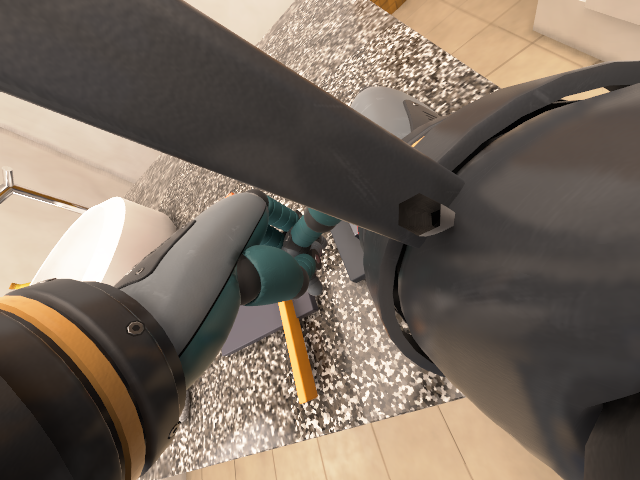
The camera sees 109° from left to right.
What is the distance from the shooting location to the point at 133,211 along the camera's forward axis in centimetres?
57.8

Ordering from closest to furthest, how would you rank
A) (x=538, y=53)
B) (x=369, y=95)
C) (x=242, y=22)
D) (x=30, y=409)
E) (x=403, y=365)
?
(x=30, y=409) < (x=369, y=95) < (x=403, y=365) < (x=538, y=53) < (x=242, y=22)

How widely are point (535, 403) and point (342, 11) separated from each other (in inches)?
30.41

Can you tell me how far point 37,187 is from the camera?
1.599 m

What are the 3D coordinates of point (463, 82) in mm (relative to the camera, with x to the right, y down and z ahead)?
(203, -222, 323)

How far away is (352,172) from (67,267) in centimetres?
131.9

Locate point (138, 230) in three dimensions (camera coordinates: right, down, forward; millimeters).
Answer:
(-442, -23, 556)

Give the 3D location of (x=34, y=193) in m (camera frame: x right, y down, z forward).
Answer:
(-0.947, -0.154, 0.758)

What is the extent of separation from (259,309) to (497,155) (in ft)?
1.277

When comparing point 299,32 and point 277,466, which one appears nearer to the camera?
point 299,32

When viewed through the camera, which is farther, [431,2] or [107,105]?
[431,2]

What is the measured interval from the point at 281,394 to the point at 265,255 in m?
0.311

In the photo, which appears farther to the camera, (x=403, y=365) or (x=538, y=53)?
(x=538, y=53)

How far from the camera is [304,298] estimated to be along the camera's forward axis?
33.6cm

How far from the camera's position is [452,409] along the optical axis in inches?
34.19

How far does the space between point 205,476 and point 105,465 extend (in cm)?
202.3

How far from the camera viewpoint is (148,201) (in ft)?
2.870

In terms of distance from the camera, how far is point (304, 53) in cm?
58.5

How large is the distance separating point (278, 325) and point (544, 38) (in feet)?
5.766

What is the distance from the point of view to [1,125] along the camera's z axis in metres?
1.603

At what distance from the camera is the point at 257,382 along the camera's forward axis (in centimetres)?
35.4

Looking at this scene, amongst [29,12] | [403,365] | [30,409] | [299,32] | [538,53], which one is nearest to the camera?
[29,12]

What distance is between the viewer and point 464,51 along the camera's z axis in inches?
51.71
